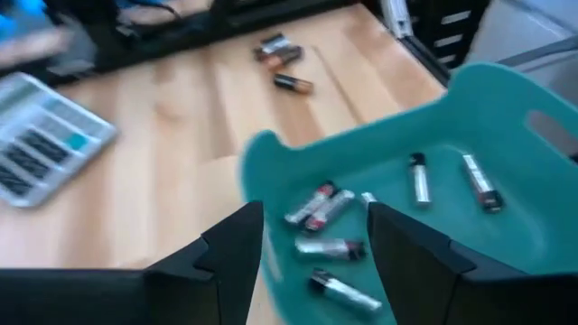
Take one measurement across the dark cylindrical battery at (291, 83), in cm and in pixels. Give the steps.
True size ≈ 4.8 cm
Endpoints: (274, 78), (312, 89)
Size in the image = √((312 - 274)² + (89 - 78)²) = 40 px
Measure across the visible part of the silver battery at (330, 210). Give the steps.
True size ≈ 4.8 cm
Endpoints: (307, 230), (352, 192)
Size in the image = √((352 - 307)² + (230 - 192)²) = 59 px
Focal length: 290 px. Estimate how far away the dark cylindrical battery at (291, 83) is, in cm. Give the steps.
Distance = focal length · true size / size in the image = 290 · 4.8 / 40 = 34.8 cm
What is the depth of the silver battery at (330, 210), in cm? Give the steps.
Distance = focal length · true size / size in the image = 290 · 4.8 / 59 = 23.6 cm
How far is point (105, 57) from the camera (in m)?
0.405
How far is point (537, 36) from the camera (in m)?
1.587
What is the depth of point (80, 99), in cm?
39.3
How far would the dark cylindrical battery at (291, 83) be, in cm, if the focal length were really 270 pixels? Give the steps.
Distance = focal length · true size / size in the image = 270 · 4.8 / 40 = 32.4 cm
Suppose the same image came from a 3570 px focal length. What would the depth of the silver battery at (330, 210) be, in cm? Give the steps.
Distance = focal length · true size / size in the image = 3570 · 4.8 / 59 = 290.4 cm
